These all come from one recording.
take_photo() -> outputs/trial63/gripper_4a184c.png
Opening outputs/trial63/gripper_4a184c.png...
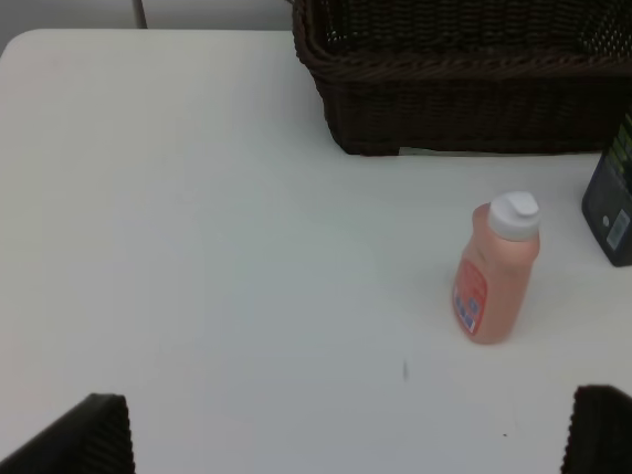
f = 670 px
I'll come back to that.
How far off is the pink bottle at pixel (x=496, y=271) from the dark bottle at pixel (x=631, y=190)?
13.1 cm
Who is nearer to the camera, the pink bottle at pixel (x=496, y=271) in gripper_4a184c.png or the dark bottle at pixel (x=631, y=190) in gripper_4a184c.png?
the pink bottle
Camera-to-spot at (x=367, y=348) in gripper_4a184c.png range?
43.7 cm
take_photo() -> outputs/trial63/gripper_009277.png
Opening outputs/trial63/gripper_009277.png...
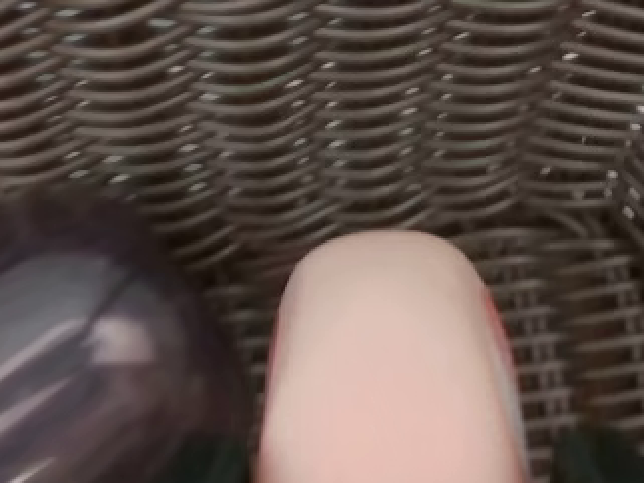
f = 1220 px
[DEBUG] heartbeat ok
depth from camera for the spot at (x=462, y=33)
22.1 cm
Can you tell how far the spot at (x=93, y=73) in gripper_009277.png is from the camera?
20.9 cm
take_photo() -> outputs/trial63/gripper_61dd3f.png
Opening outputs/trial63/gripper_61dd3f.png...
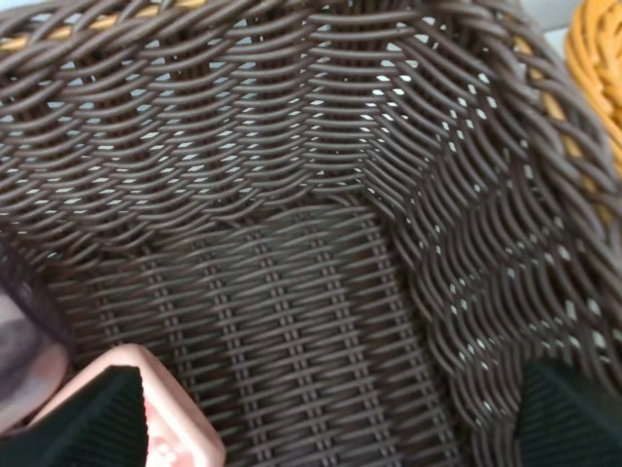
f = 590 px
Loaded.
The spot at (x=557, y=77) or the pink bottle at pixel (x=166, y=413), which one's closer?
the spot at (x=557, y=77)
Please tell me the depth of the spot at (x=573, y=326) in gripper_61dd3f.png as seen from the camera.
16.0 cm
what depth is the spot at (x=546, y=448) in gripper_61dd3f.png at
10.4 cm
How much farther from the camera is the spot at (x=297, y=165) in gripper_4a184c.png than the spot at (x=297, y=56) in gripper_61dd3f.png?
37.5 cm
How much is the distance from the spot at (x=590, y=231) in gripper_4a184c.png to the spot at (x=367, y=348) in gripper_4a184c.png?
20.1 cm
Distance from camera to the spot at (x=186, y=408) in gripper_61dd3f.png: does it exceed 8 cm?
yep
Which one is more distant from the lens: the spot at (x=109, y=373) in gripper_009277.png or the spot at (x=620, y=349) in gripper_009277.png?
the spot at (x=620, y=349) in gripper_009277.png
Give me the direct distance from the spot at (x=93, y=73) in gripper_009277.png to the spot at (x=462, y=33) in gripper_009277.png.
6.7 cm
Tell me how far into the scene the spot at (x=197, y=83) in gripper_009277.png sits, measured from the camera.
21.8 cm
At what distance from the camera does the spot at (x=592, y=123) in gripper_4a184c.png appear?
52.7 cm
